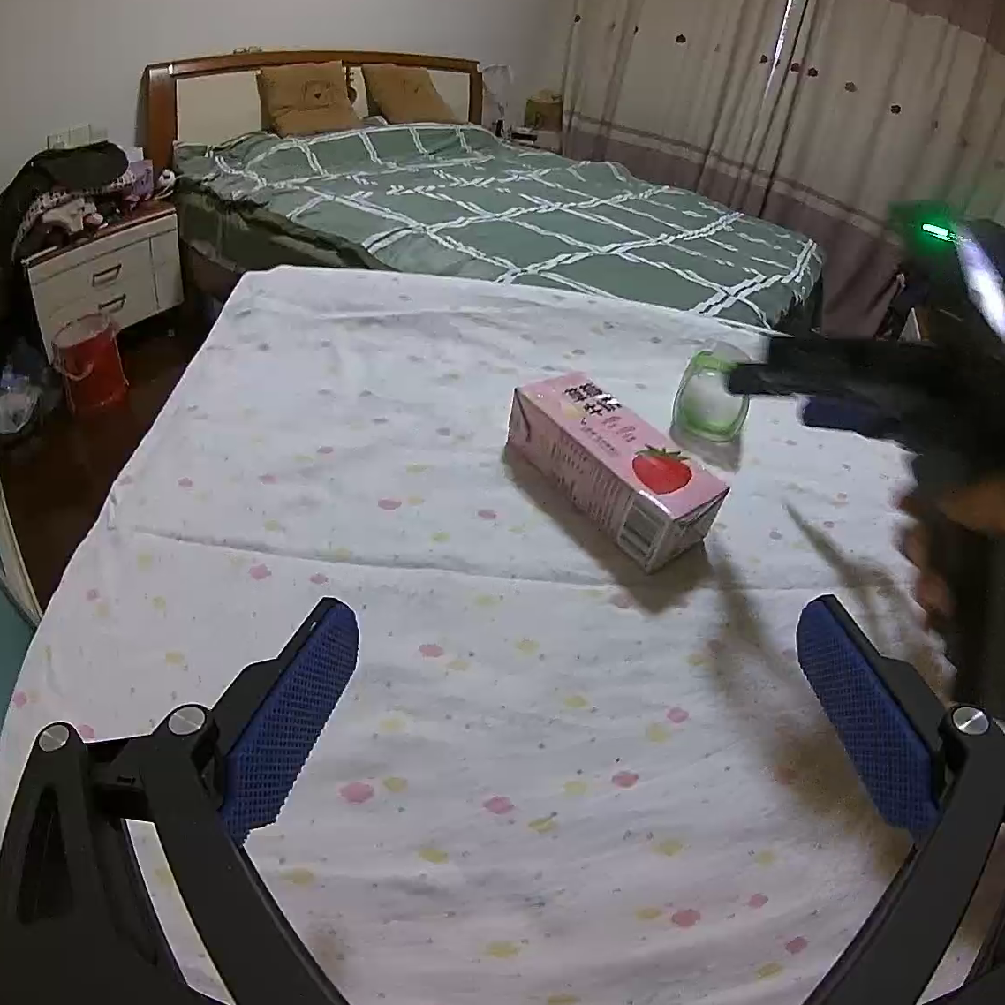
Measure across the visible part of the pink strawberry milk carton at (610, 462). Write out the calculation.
Actual size: about 6.0 cm
Opposite edges: (574, 504), (647, 422)
Apparent size = sqrt((647 - 574)^2 + (504 - 422)^2) = 110 px
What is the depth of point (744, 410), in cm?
36.2
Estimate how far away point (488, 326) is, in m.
0.412
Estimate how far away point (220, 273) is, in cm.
133.3
